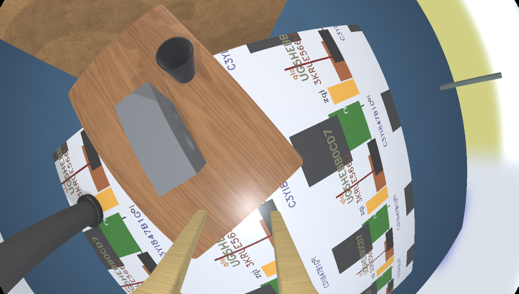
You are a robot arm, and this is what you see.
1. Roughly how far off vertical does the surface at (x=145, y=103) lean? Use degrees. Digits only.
90
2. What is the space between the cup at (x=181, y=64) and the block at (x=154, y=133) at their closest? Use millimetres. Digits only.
37
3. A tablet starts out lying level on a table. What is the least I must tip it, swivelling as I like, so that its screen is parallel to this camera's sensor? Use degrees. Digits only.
11
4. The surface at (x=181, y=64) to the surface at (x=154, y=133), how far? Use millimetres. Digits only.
218
